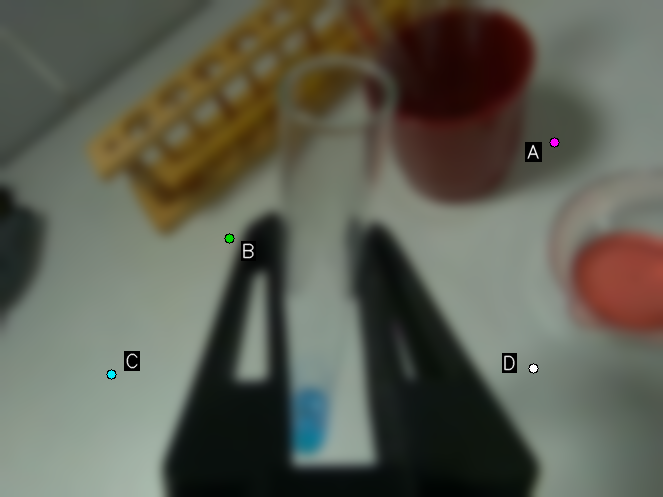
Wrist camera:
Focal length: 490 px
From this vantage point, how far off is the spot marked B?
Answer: 361 mm
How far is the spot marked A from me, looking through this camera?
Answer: 326 mm
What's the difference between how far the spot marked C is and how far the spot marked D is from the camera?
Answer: 65 mm
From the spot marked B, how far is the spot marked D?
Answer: 217 mm
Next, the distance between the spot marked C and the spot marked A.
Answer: 342 mm
